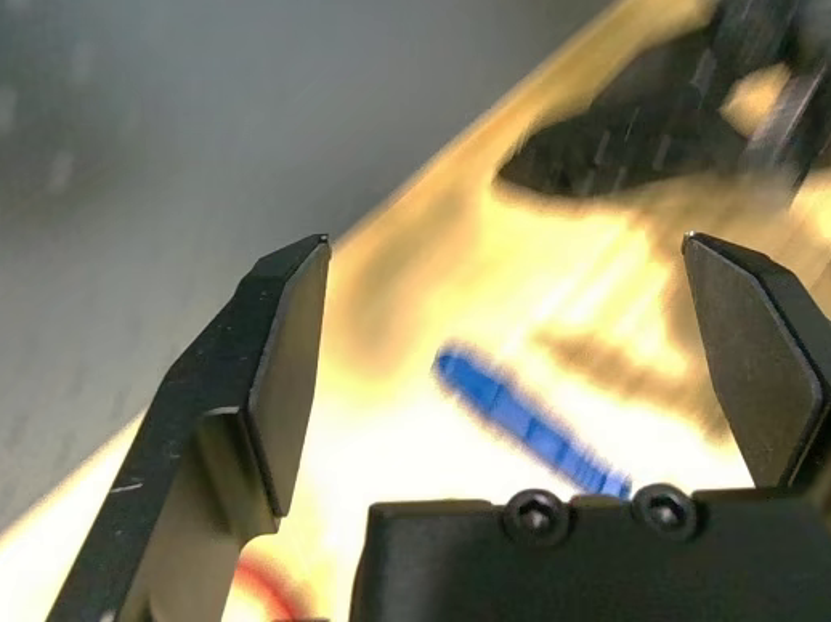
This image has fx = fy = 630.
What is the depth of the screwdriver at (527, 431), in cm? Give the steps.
True size ≈ 1.6 cm
Opposite edges: (518, 443), (545, 411)
Size in the image = √((545 - 518)² + (443 - 411)²) = 42 px
Depth = focal length · true size / size in the image = 630 · 1.6 / 42 = 24.0 cm
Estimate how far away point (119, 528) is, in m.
0.064
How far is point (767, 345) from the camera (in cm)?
9.6
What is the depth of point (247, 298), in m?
0.099
